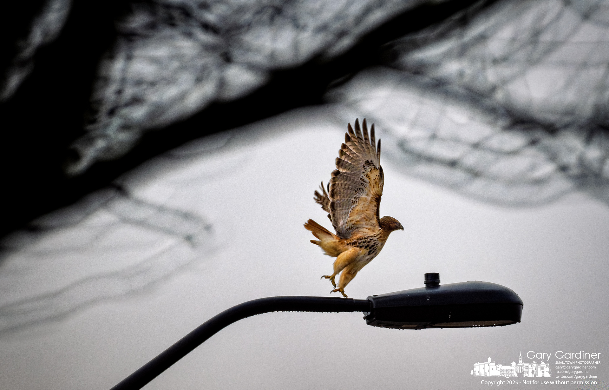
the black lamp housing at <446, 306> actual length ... 0.60 meters
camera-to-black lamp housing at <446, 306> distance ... 2.10 meters
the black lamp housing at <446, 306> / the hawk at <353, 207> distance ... 1.00 meters
